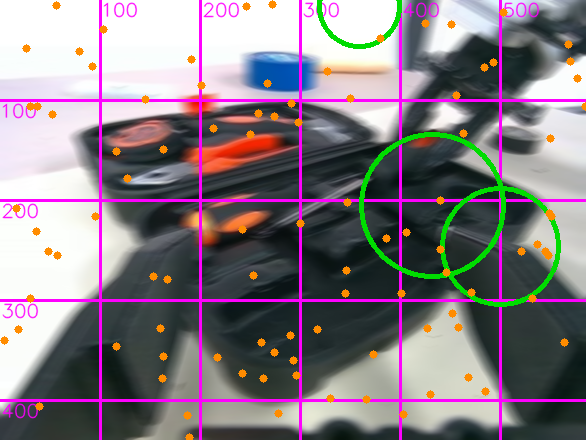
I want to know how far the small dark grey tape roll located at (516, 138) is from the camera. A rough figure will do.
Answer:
388 millimetres
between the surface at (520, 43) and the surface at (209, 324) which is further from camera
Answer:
The surface at (520, 43)
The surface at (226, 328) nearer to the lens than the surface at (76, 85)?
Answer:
Yep
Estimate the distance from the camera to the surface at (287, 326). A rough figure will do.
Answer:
155 millimetres
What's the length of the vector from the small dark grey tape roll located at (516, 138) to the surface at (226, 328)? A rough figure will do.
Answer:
389 millimetres
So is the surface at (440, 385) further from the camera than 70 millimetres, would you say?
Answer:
Yep
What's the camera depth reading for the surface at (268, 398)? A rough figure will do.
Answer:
130 millimetres
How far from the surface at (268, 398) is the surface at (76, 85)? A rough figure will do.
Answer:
516 millimetres
